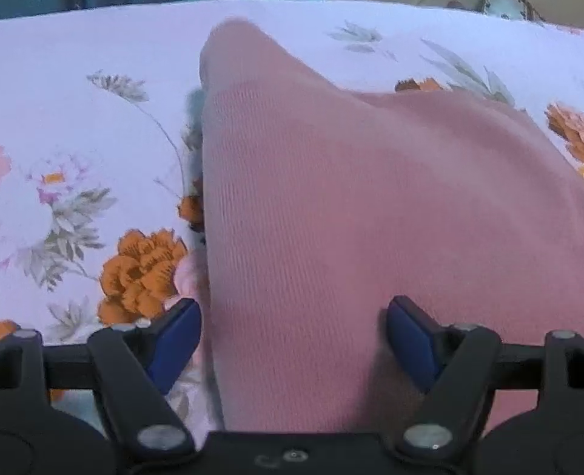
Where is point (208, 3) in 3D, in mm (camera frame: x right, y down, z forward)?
(-89, -243, 424)

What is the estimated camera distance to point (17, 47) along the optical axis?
334 millimetres

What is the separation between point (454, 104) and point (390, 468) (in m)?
0.27

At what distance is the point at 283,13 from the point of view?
42.3 cm

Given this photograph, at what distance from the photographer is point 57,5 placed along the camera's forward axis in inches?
39.35

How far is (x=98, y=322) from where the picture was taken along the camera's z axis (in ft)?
0.58

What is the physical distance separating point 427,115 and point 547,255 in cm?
11.7

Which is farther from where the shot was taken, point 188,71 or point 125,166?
point 188,71

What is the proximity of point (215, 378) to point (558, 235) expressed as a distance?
0.18 meters

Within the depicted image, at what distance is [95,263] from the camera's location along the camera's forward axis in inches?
7.80

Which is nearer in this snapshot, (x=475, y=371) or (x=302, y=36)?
(x=475, y=371)

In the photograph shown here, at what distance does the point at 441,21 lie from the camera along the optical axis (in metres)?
0.48

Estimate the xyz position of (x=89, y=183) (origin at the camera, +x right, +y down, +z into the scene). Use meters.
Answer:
(-0.112, -0.028, 0.231)

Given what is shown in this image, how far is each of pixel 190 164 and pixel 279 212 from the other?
0.347 ft

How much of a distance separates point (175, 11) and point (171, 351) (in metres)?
0.40

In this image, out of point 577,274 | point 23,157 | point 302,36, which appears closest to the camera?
point 577,274

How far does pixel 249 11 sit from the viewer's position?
0.42 m

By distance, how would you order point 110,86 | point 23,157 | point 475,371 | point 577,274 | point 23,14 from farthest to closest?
1. point 23,14
2. point 110,86
3. point 23,157
4. point 577,274
5. point 475,371

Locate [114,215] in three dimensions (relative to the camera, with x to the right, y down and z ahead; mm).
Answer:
(-91, -10, 218)

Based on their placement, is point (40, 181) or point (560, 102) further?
point (560, 102)

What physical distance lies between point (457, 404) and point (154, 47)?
36.8 cm

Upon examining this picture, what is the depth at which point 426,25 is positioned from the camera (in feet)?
1.51

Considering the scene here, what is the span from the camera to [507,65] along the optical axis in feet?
1.43
